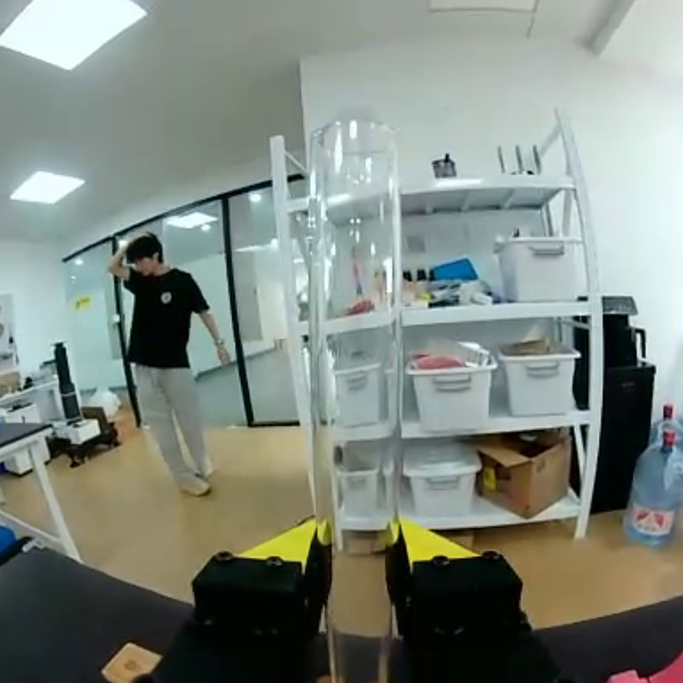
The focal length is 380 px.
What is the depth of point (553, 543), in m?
1.387
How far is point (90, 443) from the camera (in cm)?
293.9
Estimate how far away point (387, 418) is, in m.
0.093
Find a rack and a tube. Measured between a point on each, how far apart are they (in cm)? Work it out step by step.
Rack: pixel (505, 193), depth ~ 128.4 cm
Tube: pixel (353, 181), depth ~ 8.0 cm
Offset in the image plane ~ 89.8 cm
Depth offset = 128.4 - 8.0 = 120.4 cm
Straight-line distance = sqrt(offset in the image plane**2 + depth offset**2) = sqrt(89.8**2 + 120.4**2) = 150.2 cm
